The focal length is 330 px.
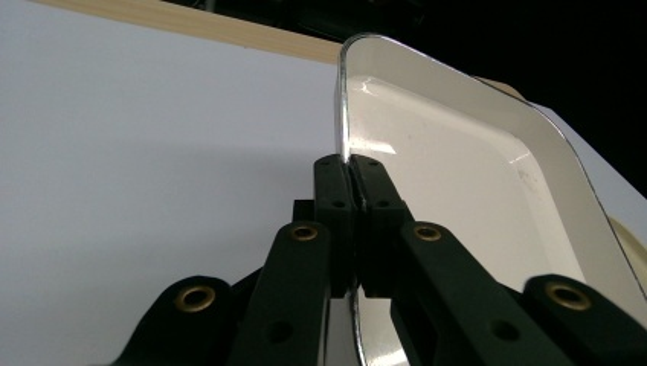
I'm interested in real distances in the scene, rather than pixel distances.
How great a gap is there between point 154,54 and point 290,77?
124mm

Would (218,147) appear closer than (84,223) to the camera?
No

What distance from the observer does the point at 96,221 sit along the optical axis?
6.84 inches

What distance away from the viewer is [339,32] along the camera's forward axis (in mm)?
1087

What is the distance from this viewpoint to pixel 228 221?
0.204 metres

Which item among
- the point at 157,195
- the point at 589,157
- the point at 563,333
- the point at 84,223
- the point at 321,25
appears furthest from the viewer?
the point at 321,25

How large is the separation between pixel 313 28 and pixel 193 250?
1026 millimetres

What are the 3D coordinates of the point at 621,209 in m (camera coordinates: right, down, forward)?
(0.413, 0.037, 0.456)

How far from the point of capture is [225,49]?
12.74 inches

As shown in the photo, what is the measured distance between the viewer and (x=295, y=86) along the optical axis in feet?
1.084

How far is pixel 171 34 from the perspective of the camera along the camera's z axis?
0.307 metres

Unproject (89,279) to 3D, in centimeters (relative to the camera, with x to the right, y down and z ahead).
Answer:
(-11.1, 4.6, 15.6)

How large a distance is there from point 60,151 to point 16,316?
3.73 inches

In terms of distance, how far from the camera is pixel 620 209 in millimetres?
454

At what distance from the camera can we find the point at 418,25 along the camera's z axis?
1.269 m

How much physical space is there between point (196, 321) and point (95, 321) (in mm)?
131

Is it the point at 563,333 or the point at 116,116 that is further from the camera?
the point at 116,116
